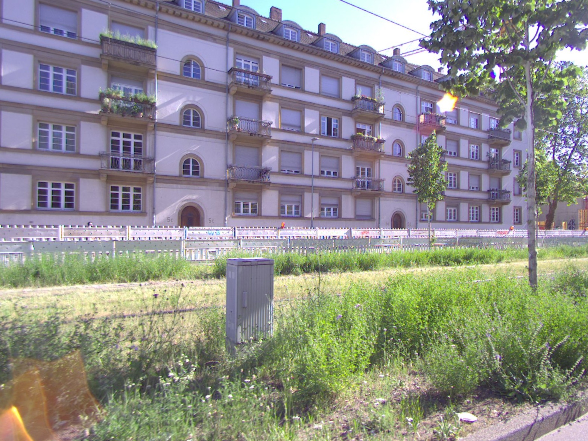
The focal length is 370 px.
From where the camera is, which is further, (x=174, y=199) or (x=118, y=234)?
(x=174, y=199)

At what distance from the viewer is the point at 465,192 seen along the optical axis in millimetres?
38800

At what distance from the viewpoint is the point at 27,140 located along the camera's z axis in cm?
2000

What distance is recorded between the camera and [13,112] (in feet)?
64.7

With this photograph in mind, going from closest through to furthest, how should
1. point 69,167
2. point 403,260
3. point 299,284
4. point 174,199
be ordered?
point 299,284
point 403,260
point 69,167
point 174,199

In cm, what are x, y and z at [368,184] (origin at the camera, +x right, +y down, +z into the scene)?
(654, -299, 3239)

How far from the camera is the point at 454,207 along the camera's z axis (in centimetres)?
3821

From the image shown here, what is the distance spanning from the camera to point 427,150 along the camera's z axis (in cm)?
1815

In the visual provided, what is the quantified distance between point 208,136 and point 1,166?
1149 centimetres

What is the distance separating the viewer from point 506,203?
42381 mm

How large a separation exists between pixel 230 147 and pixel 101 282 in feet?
57.6

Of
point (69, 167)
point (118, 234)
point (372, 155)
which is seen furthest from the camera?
point (372, 155)

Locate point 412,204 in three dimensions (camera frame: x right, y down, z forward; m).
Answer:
(11.09, -1.46, 34.80)

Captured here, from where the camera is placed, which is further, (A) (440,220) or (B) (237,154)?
(A) (440,220)

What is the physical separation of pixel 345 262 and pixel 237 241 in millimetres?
4155

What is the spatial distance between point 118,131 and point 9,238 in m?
13.3

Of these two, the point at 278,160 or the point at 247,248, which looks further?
the point at 278,160

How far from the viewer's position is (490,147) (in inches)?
1627

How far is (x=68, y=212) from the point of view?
20963 millimetres

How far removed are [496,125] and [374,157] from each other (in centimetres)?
2728

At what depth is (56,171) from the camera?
20.7 meters

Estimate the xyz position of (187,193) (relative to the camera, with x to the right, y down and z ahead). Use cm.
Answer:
(-700, -166, 2427)

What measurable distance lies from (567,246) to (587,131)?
30.1m
